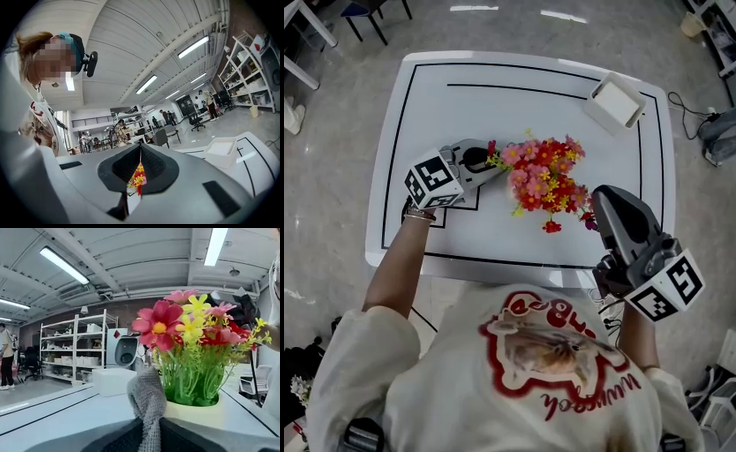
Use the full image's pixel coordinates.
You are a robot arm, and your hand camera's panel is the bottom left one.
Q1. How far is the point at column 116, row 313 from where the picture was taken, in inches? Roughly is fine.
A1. 142

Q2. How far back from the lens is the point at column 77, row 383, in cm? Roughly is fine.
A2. 269

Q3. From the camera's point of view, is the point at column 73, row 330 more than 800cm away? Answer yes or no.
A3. no

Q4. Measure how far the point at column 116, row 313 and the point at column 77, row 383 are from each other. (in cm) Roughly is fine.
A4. 232

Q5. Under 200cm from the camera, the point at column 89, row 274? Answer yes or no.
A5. no

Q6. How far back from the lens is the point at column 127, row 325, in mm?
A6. 3431

